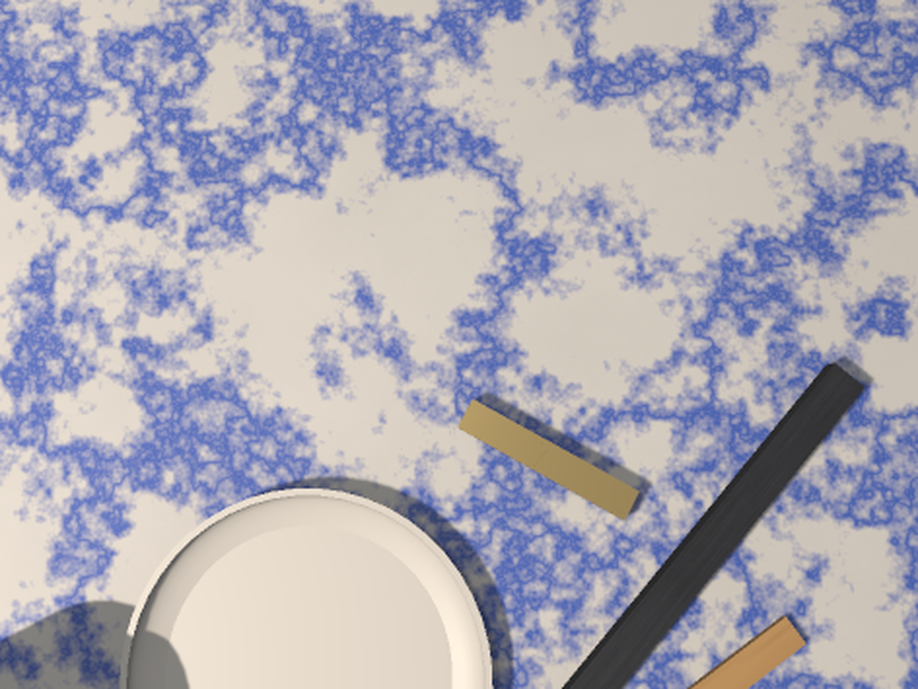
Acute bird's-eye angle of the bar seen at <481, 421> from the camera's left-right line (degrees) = 29
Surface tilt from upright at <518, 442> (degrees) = 90
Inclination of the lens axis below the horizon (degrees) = 85
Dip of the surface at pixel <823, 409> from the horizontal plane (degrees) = 0
